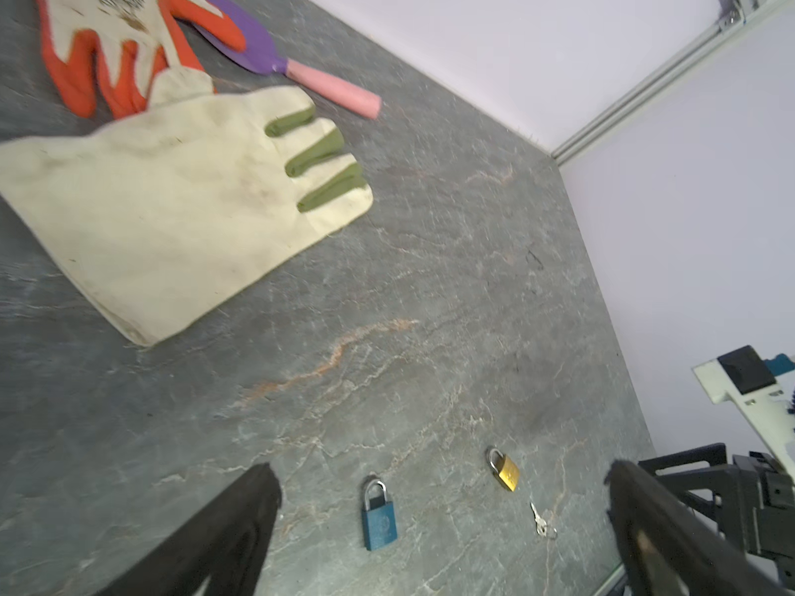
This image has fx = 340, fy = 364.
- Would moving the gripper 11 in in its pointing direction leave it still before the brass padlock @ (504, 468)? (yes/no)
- No
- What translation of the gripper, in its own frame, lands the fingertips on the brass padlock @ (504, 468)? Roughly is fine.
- Right 3 in / down 9 in / forward 7 in
